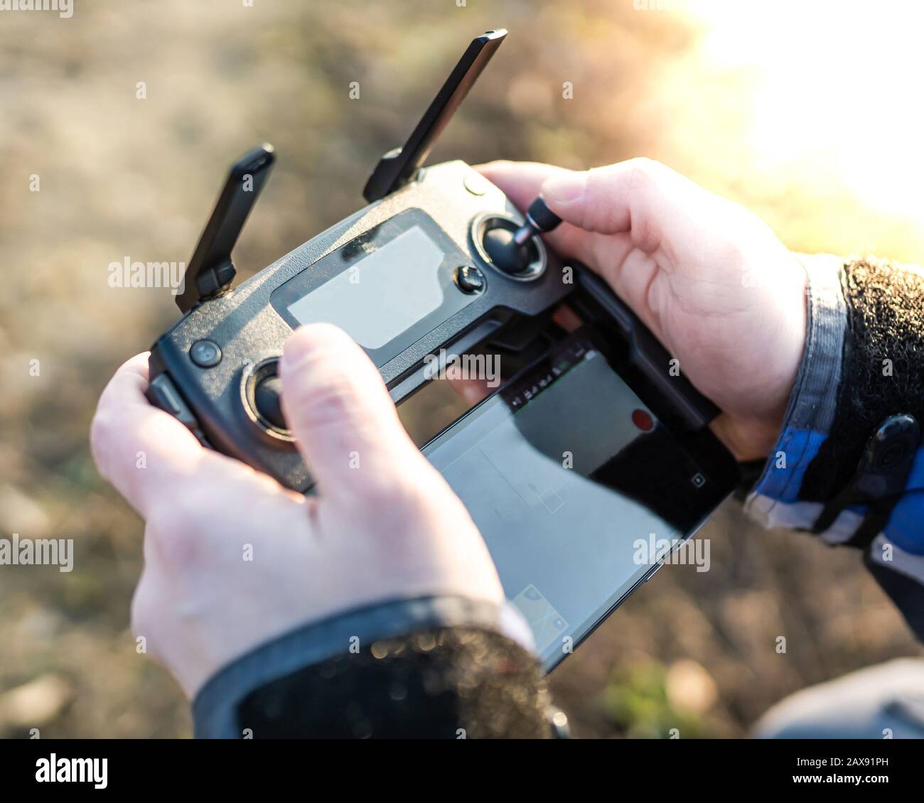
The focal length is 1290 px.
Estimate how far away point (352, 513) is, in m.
0.300
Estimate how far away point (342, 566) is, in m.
0.297
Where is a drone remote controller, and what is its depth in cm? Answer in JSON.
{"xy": [374, 293], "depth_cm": 38.0}
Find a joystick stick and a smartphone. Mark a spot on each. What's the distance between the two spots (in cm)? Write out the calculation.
Joystick stick: pixel (519, 239), depth: about 40.4 cm
Smartphone: pixel (579, 482), depth: about 39.0 cm
Difference across the image: about 7.7 cm
Depth difference = 40.4 - 39.0 = 1.4 cm
Total distance = sqrt(difference across the image^2 + depth difference^2) = sqrt(7.7^2 + 1.4^2) = 7.8 cm
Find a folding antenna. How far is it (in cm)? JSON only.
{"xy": [433, 119], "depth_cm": 38.6}
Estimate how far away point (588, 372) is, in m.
0.405
